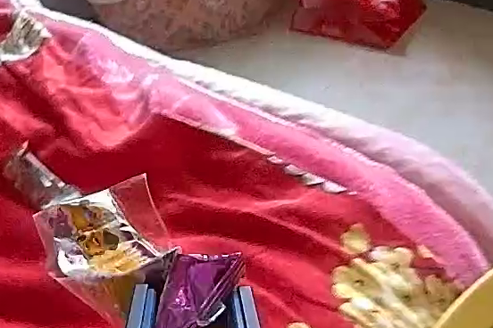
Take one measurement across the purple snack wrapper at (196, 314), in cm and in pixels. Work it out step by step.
True span ≈ 1.4 cm
Edge pixels: (159, 303), (221, 323)
Apparent span = √((221 − 159)² + (323 − 303)²) = 65 px
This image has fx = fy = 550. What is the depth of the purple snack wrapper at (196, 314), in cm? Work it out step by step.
Depth = focal length × true span ÷ apparent span = 550 × 1.4 ÷ 65 = 11.8 cm
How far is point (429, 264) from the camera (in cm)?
25.1
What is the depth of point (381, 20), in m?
1.310
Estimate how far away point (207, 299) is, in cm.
11.6
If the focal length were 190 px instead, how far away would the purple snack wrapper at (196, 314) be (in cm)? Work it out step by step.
Depth = focal length × true span ÷ apparent span = 190 × 1.4 ÷ 65 = 4.1 cm
